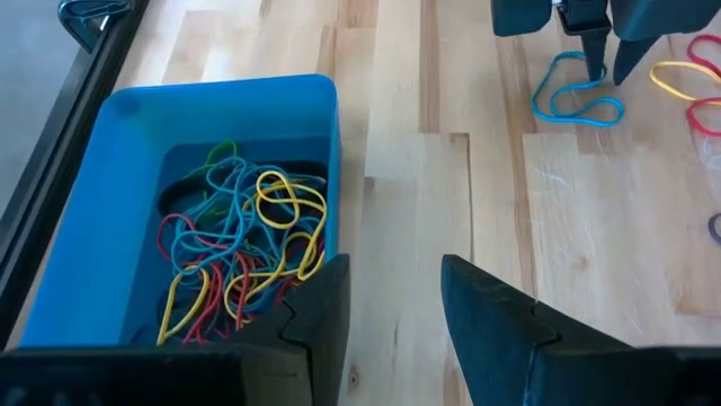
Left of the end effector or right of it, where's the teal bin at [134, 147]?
Left.
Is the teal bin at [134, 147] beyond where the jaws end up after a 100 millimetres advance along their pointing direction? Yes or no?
Yes.
